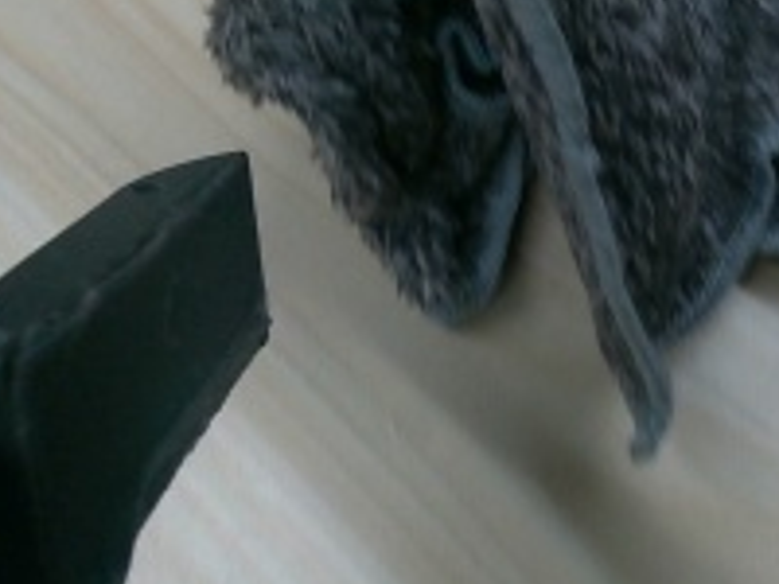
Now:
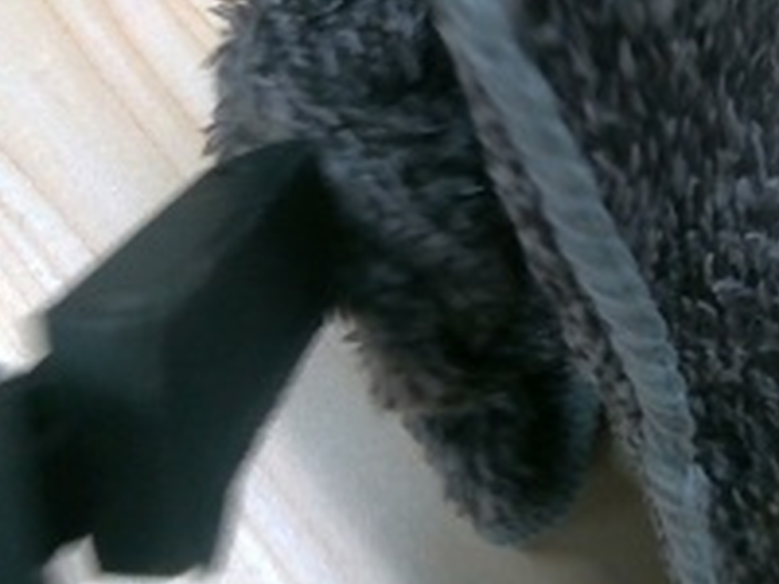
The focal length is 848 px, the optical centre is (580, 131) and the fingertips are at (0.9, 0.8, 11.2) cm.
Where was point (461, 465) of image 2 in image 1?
[406, 262]
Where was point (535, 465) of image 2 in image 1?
[460, 259]
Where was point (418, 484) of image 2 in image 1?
[379, 289]
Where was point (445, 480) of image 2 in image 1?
[397, 278]
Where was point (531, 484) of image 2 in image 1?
[458, 273]
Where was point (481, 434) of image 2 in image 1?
[418, 237]
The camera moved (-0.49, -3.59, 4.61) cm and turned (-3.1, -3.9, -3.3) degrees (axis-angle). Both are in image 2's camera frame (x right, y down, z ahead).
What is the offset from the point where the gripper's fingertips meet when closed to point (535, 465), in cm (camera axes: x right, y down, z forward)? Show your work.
Same point in image 1: (460, 259)
Lens distortion: small
Without the rotation = (460, 259) rotated by (3.1, 3.9, 3.3) degrees = (513, 206)
Disparity in y = 206 - 465 = -259 px
Pixels from centre = 206 - 131 = 75 px
Depth = (focal length * move down - pixels from centre * move ahead) / disparity = (848 * (-3.59) - 75 * 4.61) / (-259) = (-3044.32 - 345.75) / (-259) = -3390.07 / (-259) = 13.1 cm
Right of the camera = (x - centre x) * depth / focal length = (535 - 580) * 13.1 / 848 = -0.7 cm
Down from the camera = (y - centre y) * depth / focal length = (465 - 131) * 13.1 / 848 = 5.2 cm
From the fingertips = (right, down, depth) - fingertips = (-0.7, 5.2, 13.1) - (0.9, 0.8, 11.2) = (-1.6, 4.4, 1.9) cm
Would the fingertips close on that exact spot? no
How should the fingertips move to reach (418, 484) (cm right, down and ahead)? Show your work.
Same point in image 1: (379, 289)
Lens distortion: small
Without the rotation = (379, 289) rotated by (3.1, 3.9, 3.3) degrees = (433, 230)
Disparity in y = 230 - 484 = -254 px
Pixels from centre = 230 - 131 = 99 px
Depth = (focal length * move down - pixels from centre * move ahead) / disparity = (848 * (-3.59) - 99 * 4.61) / (-254) = (-3044.32 - 456.39) / (-254) = -3500.71 / (-254) = 13.8 cm
Right of the camera = (x - centre x) * depth / focal length = (418 - 580) * 13.8 / 848 = -2.6 cm
Down from the camera = (y - centre y) * depth / focal length = (484 - 131) * 13.8 / 848 = 5.7 cm
From the fingertips = (right, down, depth) - fingertips = (-2.6, 5.7, 13.8) - (0.9, 0.8, 11.2) = (-3.5, 4.9, 2.6) cm
Would the fingertips close on that exact spot? no
